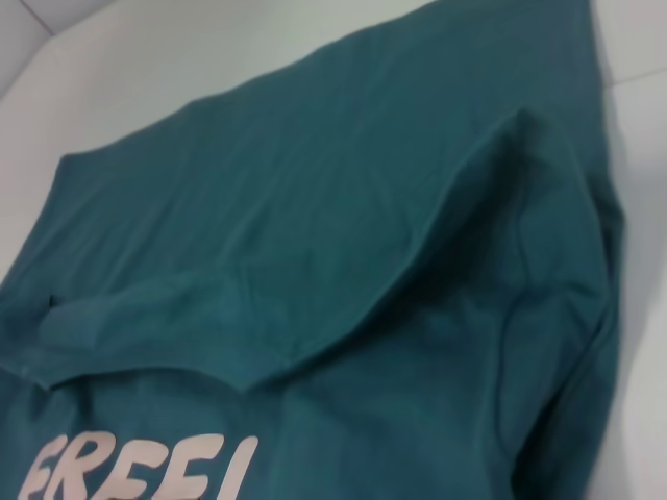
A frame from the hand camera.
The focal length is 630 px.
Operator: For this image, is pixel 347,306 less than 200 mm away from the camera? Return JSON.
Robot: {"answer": false}
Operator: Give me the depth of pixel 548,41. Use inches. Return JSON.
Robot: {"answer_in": 15.6}
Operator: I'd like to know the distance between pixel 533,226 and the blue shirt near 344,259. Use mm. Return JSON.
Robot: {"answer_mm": 117}
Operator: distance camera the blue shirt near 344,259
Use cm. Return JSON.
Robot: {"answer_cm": 36.4}
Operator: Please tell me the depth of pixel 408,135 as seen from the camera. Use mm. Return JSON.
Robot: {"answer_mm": 410}
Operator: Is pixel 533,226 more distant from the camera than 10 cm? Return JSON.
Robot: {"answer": true}
